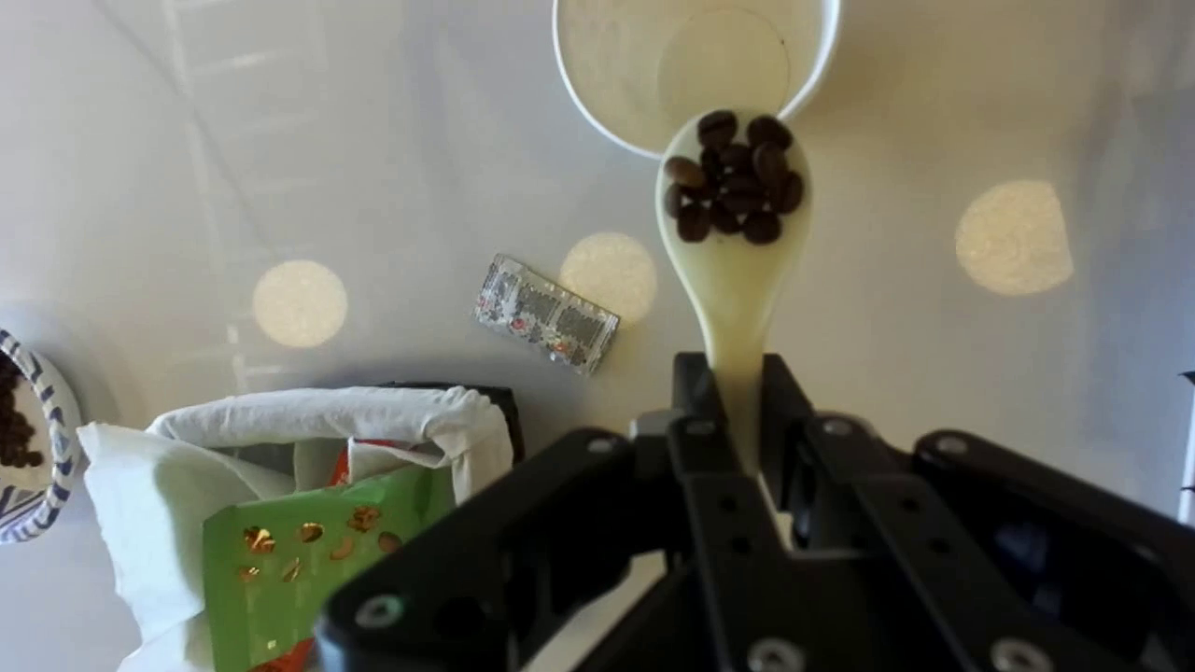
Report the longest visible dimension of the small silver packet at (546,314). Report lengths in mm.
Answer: 75 mm.
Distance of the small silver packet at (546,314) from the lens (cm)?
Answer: 35.5 cm.
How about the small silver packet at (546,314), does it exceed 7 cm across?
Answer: No.
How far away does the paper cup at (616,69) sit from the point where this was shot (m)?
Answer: 0.267 m.
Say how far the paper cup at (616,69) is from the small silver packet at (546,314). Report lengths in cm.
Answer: 13.2 cm.
